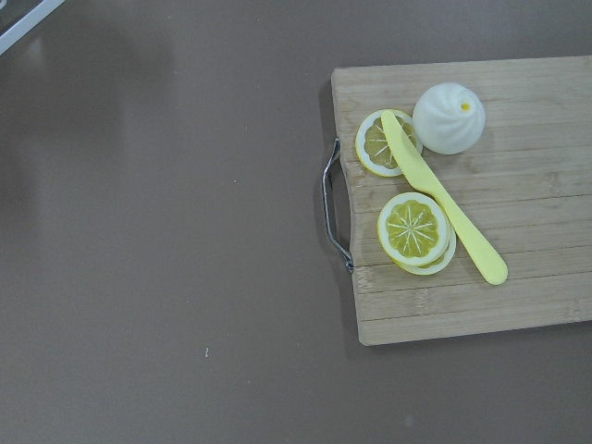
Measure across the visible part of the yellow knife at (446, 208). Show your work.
True size ≈ 16.8 cm
Edges: (382, 122), (502, 282)
Size in pixels = sqrt((502 - 382)^2 + (282 - 122)^2) = 200 px
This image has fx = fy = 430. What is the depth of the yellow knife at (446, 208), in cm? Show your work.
Distance = focal length * true size / size in pixels = 430 * 16.8 / 200 = 36.1 cm
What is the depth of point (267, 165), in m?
0.375
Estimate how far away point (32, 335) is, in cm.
34.3
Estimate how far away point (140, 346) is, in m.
0.348
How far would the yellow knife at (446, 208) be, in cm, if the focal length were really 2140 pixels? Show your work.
Distance = focal length * true size / size in pixels = 2140 * 16.8 / 200 = 179.8 cm
